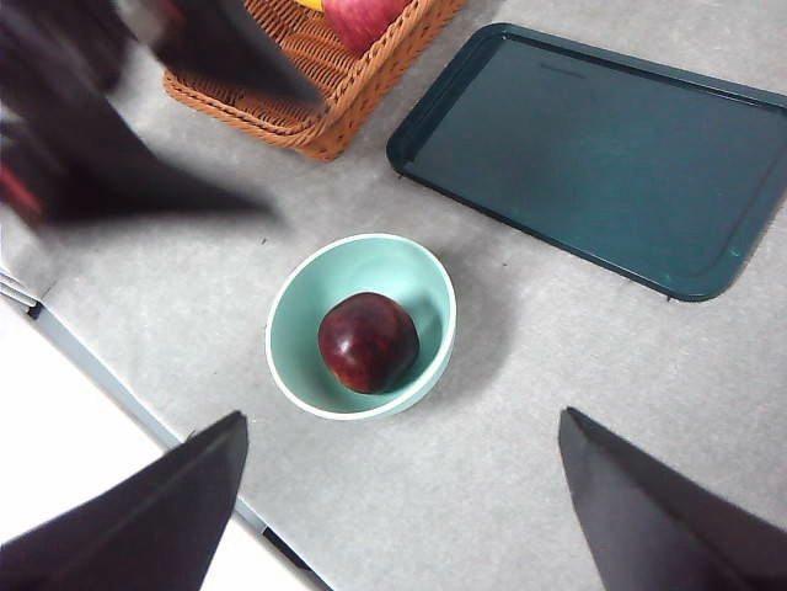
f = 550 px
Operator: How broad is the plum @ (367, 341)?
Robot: 5.7 centimetres.
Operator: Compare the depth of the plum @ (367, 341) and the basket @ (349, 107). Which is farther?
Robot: The basket.
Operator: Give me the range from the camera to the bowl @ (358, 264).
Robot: 37.8 centimetres.
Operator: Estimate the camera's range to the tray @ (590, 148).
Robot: 40.0 centimetres.
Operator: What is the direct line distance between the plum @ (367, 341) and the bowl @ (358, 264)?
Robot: 7.5 centimetres.
